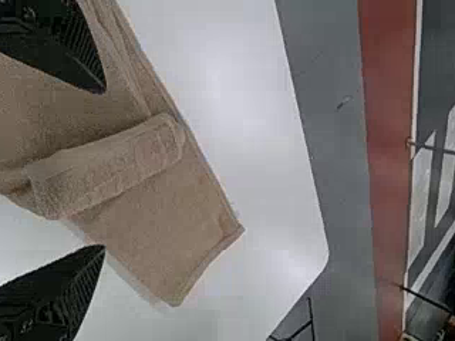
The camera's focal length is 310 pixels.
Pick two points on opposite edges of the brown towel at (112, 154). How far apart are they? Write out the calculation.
Actual span ≈ 18.8 cm
Edges: (23, 206), (180, 116)
Span in pixels = √((180 − 23)² + (206 − 116)²) = 181 px
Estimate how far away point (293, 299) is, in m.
0.73
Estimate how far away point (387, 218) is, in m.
3.32
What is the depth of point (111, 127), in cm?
32.2
